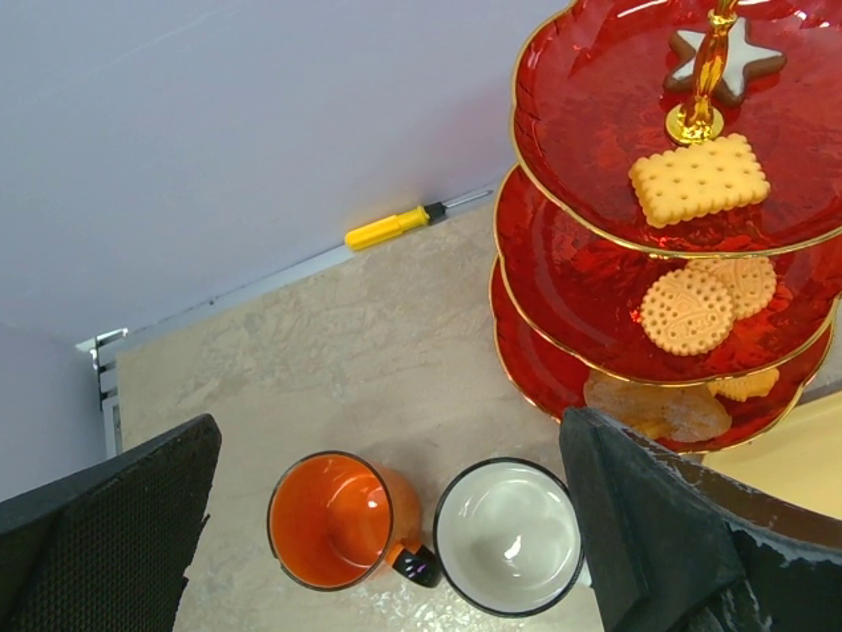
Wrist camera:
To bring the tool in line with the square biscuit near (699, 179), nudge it right.
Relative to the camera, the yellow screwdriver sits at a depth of 0.54 m.
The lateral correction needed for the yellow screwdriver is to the left.
